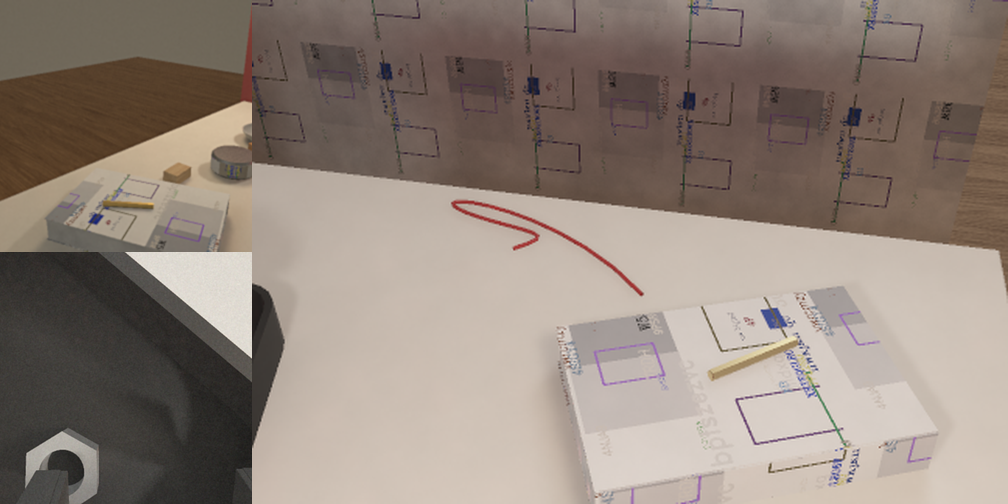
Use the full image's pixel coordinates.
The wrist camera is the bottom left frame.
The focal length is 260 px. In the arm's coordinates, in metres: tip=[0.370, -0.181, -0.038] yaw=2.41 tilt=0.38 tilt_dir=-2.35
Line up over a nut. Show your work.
Nut: at (81, 450)
Where the gripper would land: (143, 475)
Offset right in the picture ≈ -0.025 m
Offset up in the picture ≈ 0.013 m
Picture right, in the arm's axes = (cos(yaw), sin(yaw)) = (cos(2.41), sin(2.41)) = (-0.744, 0.668)
Picture up, in the arm's axes = (-sin(yaw), cos(yaw)) = (-0.668, -0.744)
Move = offset right · picture right + offset up · picture up = -0.025 · (-0.744, 0.668) + 0.013 · (-0.668, -0.744) = (0.010, -0.026) m
Target = tip + move = (0.370, -0.181) + (0.010, -0.026) = (0.380, -0.207) m
Distance to move = √(0.010² + (-0.026)²) = 0.028 m
Lined up before the move (within 0.02 m)? 0.028 ≥ 0.02, so no
